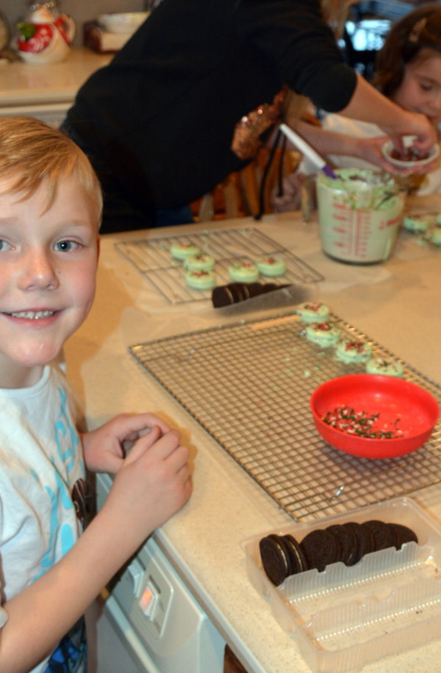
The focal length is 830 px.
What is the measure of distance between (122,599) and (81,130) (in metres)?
1.08

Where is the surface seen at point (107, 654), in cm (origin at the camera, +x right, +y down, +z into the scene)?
(-15, 41, 109)

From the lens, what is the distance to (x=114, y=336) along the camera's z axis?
122 centimetres

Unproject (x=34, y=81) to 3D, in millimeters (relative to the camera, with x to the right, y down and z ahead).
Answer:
(-585, -803, 2601)

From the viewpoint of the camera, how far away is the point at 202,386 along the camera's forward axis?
107cm

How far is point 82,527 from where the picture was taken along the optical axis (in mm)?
933

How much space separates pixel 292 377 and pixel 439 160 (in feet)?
3.87

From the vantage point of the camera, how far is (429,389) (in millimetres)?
1080

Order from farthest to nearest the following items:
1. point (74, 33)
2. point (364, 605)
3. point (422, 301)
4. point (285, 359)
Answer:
point (74, 33), point (422, 301), point (285, 359), point (364, 605)

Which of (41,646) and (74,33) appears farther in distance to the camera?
(74,33)

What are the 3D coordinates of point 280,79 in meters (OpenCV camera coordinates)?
(0.12, -0.52, 1.67)

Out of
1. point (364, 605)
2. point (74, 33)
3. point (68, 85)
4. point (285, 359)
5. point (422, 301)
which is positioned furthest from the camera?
point (74, 33)

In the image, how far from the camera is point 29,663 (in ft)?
2.49

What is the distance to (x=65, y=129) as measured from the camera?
1.79 metres

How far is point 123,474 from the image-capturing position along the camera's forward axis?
888mm

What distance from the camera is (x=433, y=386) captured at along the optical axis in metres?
1.09

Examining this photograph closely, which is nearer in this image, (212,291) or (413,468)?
(413,468)

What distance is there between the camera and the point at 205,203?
76.3 inches

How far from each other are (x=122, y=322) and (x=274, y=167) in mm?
1038

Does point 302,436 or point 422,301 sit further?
point 422,301

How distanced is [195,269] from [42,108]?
1.35 metres

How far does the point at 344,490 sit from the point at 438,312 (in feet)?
1.77

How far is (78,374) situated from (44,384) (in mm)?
252
